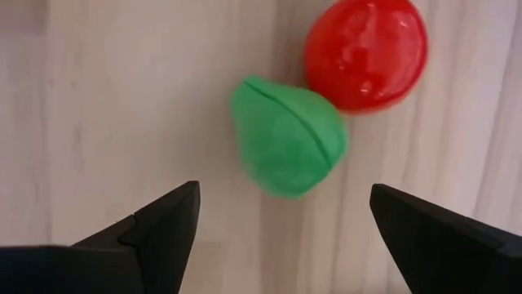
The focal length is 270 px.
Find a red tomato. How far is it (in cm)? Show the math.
Location: (367, 42)
Edge pixels: (305, 56), (426, 56)
Size in pixels = 426 - 305 = 121 px
Real size ≈ 5.3 cm
Distance from the camera = focal length × real size / size in pixels = 270 × 5.3 / 121 = 11.8 cm
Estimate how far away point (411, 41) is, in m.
0.114
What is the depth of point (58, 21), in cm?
13.0
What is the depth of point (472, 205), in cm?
17.9
